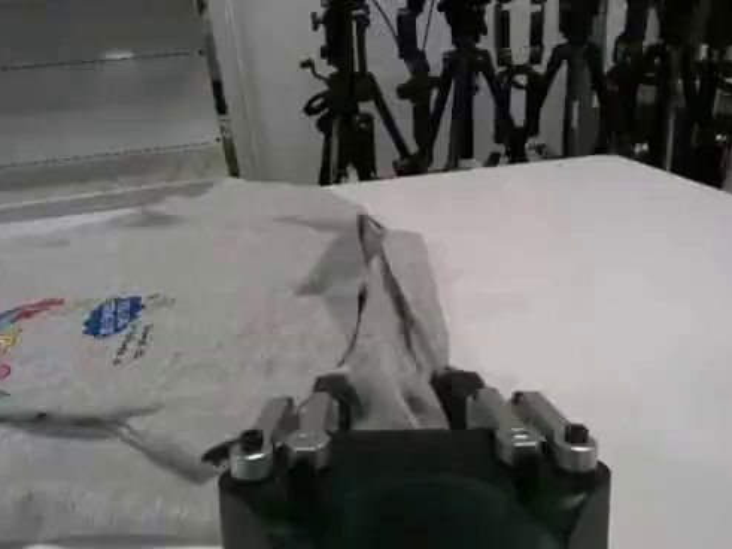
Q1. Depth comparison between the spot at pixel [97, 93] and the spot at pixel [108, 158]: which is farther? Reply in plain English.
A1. The spot at pixel [97, 93] is more distant.

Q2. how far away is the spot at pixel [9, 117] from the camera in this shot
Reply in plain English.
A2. 109.3 centimetres, roughly.

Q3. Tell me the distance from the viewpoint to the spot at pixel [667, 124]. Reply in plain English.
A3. Approximately 112.4 centimetres.

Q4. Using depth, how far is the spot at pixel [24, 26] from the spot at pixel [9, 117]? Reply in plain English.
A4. The distance is about 19.7 centimetres.

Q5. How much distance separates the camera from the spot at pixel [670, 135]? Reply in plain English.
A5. It's 113.5 centimetres away.

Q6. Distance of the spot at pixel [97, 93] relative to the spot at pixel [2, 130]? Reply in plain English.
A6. Estimated: 23.5 centimetres.

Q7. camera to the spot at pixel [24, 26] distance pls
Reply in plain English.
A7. About 109.1 centimetres.

